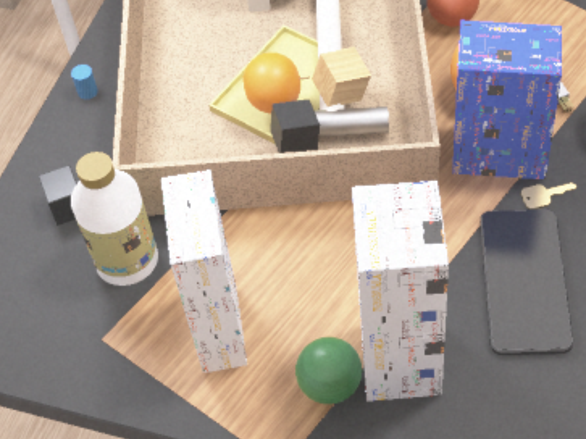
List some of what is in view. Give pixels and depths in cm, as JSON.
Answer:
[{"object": "box", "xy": [401, 288], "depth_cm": 87.9}, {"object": "key", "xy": [543, 196], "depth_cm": 113.5}, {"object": "block", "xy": [341, 76], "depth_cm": 115.5}]

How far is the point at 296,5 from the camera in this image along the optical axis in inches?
51.26

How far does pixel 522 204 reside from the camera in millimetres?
1135

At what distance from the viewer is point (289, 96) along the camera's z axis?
3.788ft

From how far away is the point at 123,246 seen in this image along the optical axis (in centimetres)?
106.9

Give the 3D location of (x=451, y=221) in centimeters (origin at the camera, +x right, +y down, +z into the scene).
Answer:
(15.1, 0.3, 112.9)

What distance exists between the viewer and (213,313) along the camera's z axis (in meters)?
0.981

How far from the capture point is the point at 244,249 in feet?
3.708

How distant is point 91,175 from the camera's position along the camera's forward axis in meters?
1.012

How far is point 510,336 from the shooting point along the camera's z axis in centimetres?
104.5

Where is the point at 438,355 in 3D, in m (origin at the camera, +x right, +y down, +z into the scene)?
(0.118, 0.111, 0.968)
